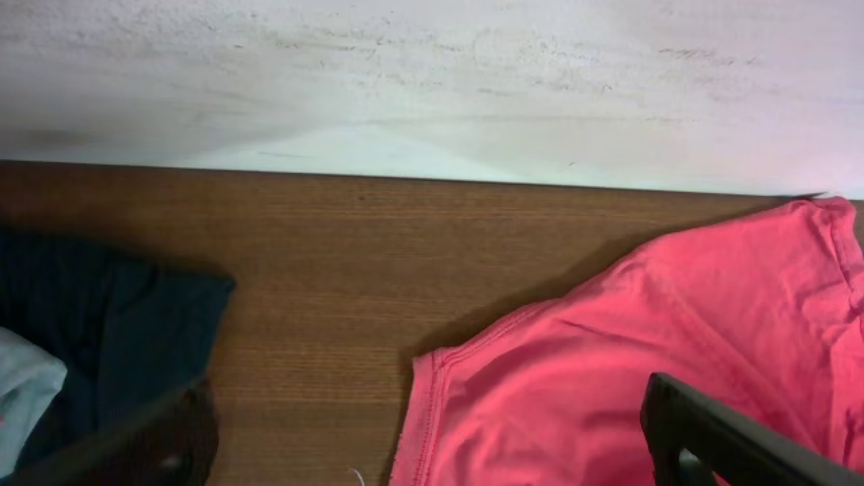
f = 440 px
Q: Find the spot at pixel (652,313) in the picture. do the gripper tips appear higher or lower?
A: lower
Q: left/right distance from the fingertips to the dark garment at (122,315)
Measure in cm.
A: left 15.6 cm
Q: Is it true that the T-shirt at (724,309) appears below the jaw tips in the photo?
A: no
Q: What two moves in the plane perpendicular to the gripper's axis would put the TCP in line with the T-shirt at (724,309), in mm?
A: right 211 mm, then down 110 mm
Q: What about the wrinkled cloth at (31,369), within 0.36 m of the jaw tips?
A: yes
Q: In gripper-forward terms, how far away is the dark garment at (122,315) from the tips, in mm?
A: approximately 109 mm
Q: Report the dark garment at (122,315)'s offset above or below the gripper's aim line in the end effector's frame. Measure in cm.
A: down 5.6 cm
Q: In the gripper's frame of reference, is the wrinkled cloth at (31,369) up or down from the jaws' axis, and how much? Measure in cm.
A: down 6.5 cm
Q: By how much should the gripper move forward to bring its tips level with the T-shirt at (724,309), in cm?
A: approximately 19.2 cm
